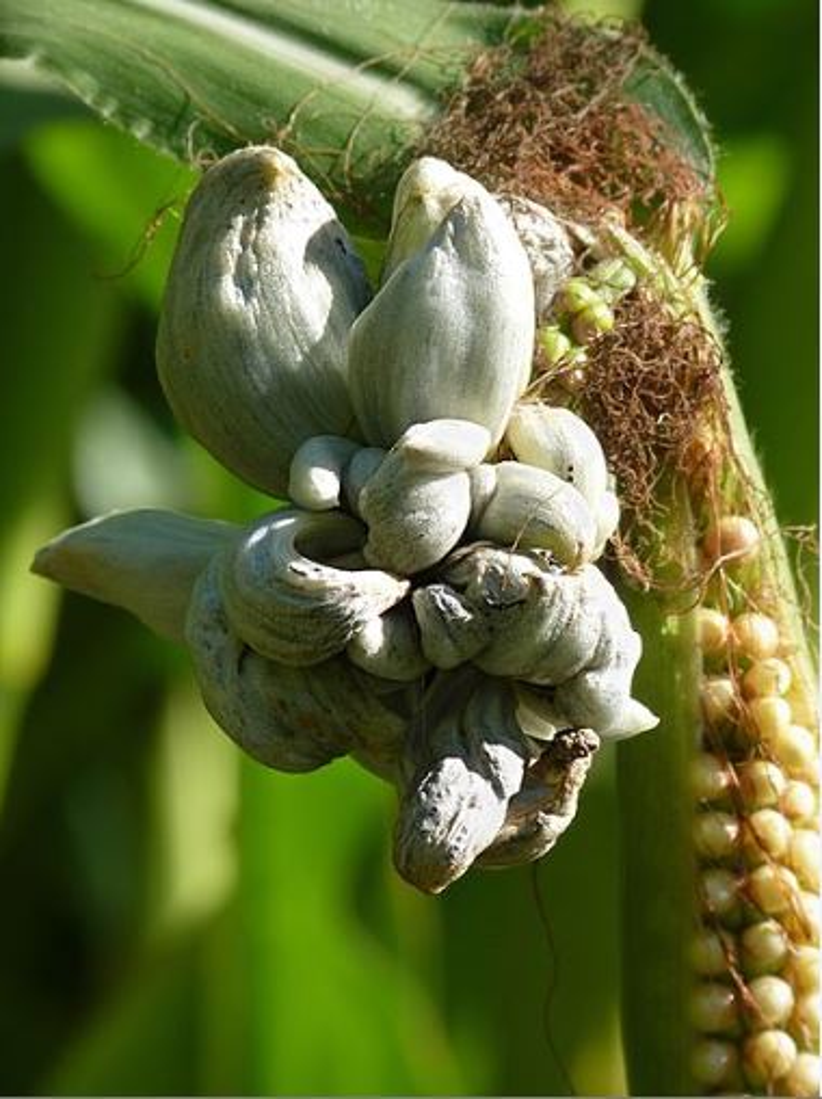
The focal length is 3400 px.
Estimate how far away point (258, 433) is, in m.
0.544
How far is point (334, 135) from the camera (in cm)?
61.8
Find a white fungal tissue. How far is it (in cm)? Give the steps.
Position in the image: (386, 511)
Edges: (282, 154), (489, 862)
Span in pixels = sqrt((489 - 282)^2 + (862 - 154)^2) = 738 px
Physical span: about 11.5 cm
Depth = focal length * physical span / span in pixels = 3400 * 11.5 / 738 = 53.0 cm
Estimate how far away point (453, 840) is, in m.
0.517
